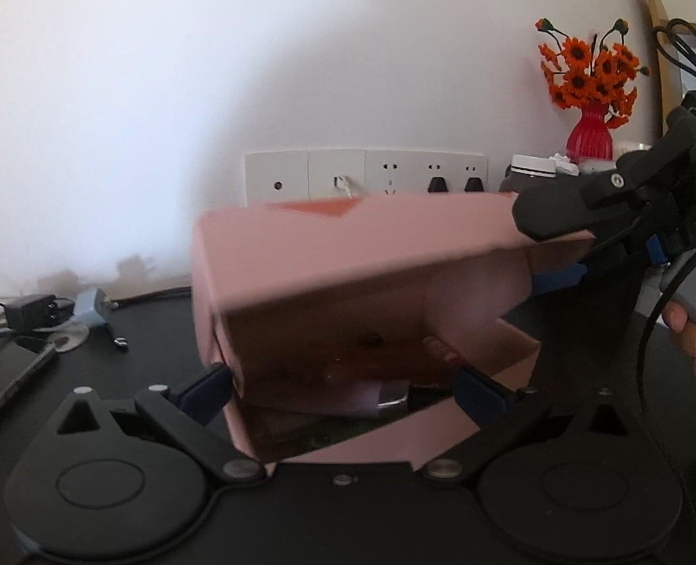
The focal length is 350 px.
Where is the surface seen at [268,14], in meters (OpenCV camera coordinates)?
(-0.104, -0.357, 0.350)

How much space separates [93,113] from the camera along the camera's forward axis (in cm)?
30.3

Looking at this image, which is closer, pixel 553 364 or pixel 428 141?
pixel 553 364

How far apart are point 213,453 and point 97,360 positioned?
282 millimetres

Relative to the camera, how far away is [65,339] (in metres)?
0.273

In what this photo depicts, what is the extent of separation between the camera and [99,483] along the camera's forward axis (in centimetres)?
4.3

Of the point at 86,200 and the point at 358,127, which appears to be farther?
the point at 358,127

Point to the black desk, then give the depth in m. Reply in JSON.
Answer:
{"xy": [147, 335], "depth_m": 0.301}

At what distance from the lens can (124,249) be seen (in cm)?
37.8

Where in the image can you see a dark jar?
(532, 178)

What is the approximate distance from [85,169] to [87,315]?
7.46 inches

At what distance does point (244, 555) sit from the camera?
0.122ft

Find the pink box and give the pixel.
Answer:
[342,280]

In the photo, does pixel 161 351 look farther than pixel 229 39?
No

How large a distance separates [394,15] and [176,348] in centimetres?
54.2

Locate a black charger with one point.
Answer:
(31, 312)

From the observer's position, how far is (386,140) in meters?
0.487

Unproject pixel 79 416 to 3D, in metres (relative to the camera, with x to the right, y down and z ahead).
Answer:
(-0.073, 0.036, 0.068)

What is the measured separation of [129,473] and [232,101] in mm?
437

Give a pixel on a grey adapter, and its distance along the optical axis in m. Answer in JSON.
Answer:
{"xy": [92, 307], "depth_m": 0.280}

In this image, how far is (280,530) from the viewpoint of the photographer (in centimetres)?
4.3

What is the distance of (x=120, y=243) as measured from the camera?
373mm
